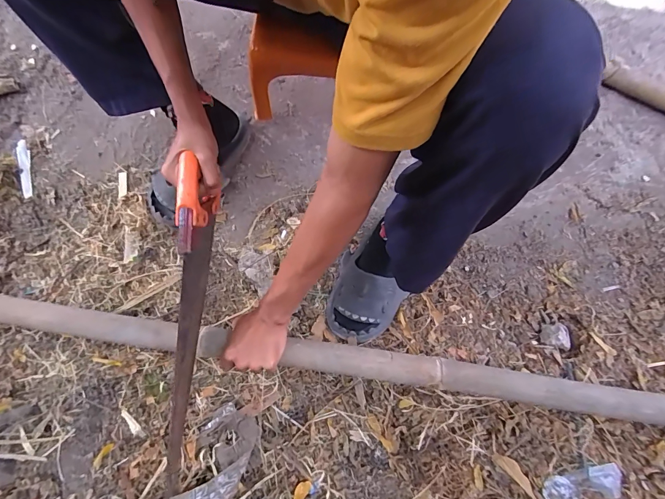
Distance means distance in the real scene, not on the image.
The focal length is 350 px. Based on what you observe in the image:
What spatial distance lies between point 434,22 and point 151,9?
1.287 ft

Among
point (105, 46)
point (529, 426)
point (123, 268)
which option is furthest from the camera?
point (123, 268)

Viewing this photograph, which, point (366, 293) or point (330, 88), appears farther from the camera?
point (330, 88)

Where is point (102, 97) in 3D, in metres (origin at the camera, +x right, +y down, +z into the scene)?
(-0.428, -0.281, 0.645)

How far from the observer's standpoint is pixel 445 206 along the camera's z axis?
0.391 meters

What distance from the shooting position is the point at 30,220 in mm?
796

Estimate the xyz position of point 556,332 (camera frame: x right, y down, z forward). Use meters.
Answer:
(0.442, 0.165, 0.708)

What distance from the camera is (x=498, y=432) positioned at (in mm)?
623

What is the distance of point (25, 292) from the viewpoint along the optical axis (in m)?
0.693

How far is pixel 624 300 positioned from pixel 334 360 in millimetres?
640

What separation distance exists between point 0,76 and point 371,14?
3.681 ft

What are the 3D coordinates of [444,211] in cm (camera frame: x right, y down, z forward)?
(12.4, -4.2, 39.9)

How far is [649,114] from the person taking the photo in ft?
2.838

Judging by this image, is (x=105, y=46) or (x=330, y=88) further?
(x=330, y=88)

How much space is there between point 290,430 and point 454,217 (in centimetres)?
50.2

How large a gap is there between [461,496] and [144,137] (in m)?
1.007

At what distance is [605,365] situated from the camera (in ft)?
2.250

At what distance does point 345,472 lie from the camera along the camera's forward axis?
0.637 metres

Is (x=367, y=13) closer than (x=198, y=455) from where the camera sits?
Yes

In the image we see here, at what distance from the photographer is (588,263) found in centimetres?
78.2

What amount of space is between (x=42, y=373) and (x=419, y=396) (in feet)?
2.304

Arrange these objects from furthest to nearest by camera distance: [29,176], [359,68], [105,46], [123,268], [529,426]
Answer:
[29,176] → [123,268] → [529,426] → [105,46] → [359,68]

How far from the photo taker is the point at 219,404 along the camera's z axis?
0.621 m
